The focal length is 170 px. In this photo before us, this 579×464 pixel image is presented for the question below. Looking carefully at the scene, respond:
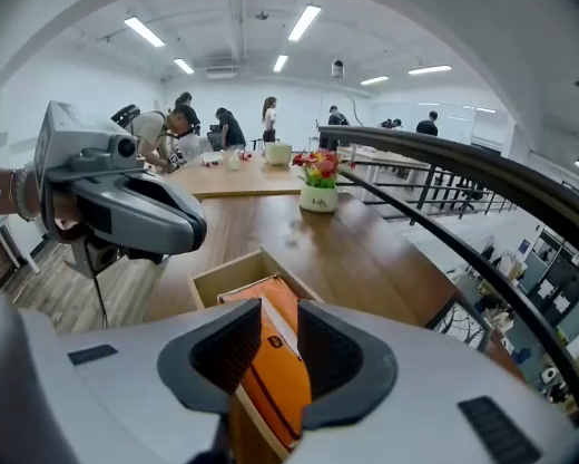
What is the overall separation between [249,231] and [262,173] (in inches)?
19.58

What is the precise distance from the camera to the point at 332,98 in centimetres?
415.2

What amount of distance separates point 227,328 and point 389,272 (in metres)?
0.340

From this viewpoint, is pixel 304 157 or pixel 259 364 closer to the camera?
pixel 259 364

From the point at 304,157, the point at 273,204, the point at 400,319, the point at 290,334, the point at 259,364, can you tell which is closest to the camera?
the point at 259,364

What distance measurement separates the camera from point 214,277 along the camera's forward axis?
21.7 cm

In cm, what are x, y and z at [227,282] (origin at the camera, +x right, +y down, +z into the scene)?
(-9.0, 7.5, 23.3)

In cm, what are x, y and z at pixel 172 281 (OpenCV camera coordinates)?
(-21.2, 9.3, 26.1)

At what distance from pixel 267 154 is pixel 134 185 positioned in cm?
97.0

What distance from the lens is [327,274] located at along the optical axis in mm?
309

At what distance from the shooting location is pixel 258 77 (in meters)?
3.715

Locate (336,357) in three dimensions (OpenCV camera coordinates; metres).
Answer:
(0.024, 0.063, 0.073)

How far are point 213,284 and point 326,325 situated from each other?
0.189 metres

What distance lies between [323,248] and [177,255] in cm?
32.1

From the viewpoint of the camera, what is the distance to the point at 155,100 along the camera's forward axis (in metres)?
3.314

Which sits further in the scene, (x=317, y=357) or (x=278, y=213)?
(x=278, y=213)

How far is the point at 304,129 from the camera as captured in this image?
14.686 ft

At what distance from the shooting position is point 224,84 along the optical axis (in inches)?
145.15

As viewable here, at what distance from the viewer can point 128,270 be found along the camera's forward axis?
1.017 m

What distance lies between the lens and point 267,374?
11.1cm

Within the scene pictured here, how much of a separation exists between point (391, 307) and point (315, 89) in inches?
225.91

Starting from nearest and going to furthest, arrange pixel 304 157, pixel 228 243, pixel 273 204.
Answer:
pixel 228 243 < pixel 304 157 < pixel 273 204
